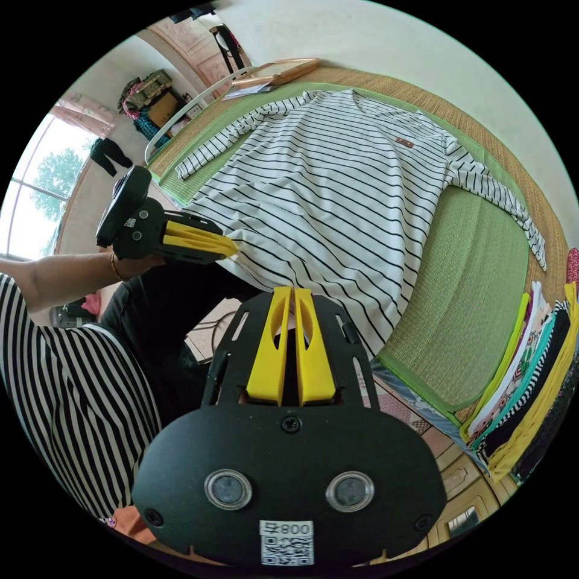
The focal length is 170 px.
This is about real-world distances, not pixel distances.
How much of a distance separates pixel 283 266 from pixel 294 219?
0.469ft

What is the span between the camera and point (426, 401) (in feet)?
1.063

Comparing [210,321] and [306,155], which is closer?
[306,155]

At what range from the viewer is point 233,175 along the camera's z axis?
1.730 ft

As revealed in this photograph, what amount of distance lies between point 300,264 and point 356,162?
1.299 feet

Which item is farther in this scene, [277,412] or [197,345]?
[197,345]

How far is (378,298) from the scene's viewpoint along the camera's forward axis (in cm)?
37.1

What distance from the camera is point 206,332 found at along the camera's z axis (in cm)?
147.1

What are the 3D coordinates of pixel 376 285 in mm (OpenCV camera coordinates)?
(202, -24, 378)

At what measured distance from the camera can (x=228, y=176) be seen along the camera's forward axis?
0.534 meters

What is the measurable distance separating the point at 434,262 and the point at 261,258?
1.529ft

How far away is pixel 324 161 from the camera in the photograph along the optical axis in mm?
459

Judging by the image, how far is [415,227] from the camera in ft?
1.192

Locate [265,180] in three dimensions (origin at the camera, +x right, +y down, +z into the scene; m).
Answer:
(-0.093, -0.390, 0.495)

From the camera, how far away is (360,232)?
40.5 centimetres

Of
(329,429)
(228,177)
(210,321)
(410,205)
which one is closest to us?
(329,429)

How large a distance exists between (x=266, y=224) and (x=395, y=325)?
1.442ft

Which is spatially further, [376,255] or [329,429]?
[376,255]

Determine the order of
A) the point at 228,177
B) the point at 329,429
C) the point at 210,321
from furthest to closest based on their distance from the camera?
the point at 210,321 > the point at 228,177 > the point at 329,429

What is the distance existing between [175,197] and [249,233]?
56.9cm

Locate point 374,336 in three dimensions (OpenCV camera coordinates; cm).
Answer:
(18.5, 9.3, 35.2)

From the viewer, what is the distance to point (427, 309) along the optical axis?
352 mm

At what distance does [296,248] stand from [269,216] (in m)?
0.134
